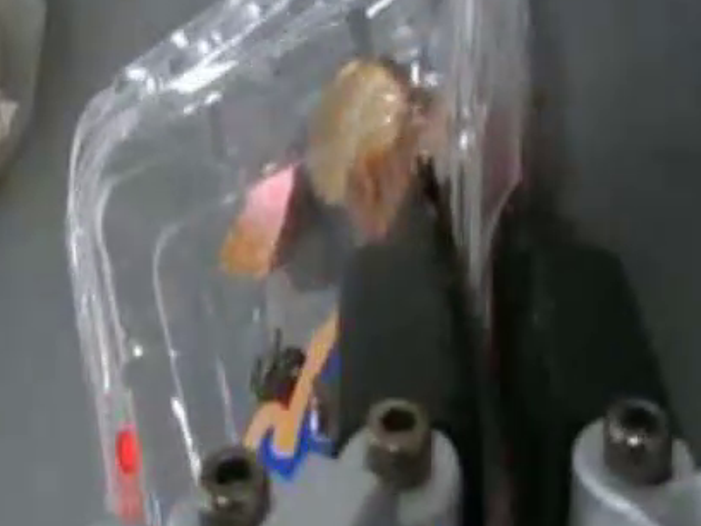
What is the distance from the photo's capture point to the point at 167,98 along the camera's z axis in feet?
0.61

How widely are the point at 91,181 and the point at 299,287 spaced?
67 mm

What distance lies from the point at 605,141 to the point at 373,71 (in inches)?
1.72

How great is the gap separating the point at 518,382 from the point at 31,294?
0.16 metres

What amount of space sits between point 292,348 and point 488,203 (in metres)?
0.05

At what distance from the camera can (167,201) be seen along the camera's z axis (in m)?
0.19

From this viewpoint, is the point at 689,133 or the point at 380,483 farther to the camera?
the point at 689,133

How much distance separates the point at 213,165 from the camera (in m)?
0.18

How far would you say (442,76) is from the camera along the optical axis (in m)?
0.14

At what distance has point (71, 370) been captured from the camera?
8.32 inches

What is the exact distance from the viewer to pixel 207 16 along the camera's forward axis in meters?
0.18

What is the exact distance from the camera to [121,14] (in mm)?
212

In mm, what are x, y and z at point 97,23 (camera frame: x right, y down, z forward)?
(-66, -47, 219)

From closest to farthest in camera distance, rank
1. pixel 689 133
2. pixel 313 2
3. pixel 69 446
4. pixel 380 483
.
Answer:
pixel 380 483
pixel 689 133
pixel 313 2
pixel 69 446

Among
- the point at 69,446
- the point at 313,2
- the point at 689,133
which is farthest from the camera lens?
the point at 69,446

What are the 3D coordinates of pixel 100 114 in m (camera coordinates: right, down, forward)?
(-0.059, -0.027, 0.200)

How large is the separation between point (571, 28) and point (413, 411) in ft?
0.22

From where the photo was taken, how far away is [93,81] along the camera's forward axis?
0.22 m

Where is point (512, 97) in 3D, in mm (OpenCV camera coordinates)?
(28, -21, 139)

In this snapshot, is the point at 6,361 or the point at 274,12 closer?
the point at 274,12

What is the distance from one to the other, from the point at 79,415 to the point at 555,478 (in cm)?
14.3

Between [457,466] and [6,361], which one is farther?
[6,361]

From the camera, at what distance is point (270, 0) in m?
0.17
